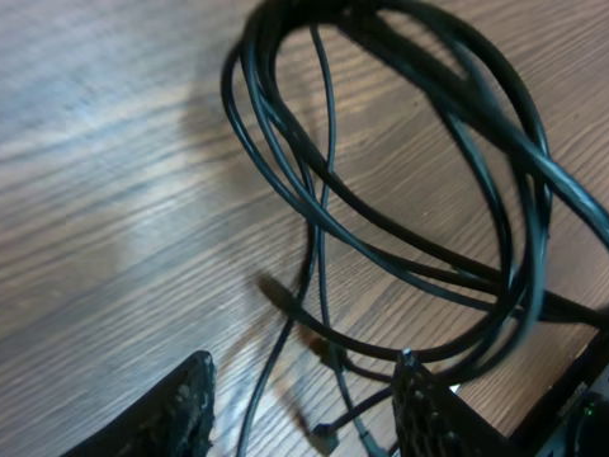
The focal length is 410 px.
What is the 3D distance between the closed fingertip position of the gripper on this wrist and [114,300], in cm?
14.1

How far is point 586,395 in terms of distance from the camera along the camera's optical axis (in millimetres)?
362

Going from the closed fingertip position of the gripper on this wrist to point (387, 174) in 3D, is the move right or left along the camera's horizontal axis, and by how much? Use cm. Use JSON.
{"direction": "right", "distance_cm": 5.5}

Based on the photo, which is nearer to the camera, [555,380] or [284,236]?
[284,236]

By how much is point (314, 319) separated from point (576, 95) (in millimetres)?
330

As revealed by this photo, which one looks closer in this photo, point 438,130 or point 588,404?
point 438,130

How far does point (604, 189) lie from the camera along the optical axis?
0.411m

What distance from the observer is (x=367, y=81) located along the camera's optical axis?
26.4 centimetres

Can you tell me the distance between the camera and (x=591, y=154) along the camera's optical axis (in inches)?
15.53

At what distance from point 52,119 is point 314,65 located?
0.464 feet

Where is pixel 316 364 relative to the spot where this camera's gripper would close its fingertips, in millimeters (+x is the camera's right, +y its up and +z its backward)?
(7, -52, -163)

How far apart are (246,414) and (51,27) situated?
0.718 ft

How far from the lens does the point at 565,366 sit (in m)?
0.393

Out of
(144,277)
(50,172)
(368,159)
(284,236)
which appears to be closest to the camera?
(50,172)

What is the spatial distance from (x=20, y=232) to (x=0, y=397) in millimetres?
73

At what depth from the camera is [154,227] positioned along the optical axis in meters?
0.208

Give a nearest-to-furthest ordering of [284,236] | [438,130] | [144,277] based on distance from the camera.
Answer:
[144,277] < [284,236] < [438,130]

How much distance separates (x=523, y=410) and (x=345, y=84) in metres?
0.325

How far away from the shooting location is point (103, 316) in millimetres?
200

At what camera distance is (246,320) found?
23.5 centimetres

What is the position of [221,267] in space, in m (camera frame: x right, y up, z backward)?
(-0.045, -0.021, -0.226)

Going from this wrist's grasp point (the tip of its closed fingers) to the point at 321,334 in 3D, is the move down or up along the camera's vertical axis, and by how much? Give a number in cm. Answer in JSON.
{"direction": "down", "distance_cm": 3.1}

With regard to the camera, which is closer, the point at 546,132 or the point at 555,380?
the point at 546,132

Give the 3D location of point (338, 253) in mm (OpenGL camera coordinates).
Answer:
(21, -16, -262)

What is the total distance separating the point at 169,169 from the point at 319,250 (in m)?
0.099

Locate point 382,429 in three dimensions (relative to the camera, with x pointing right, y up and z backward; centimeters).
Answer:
(5.5, -14.2, -28.9)

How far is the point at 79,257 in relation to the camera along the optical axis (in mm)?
193
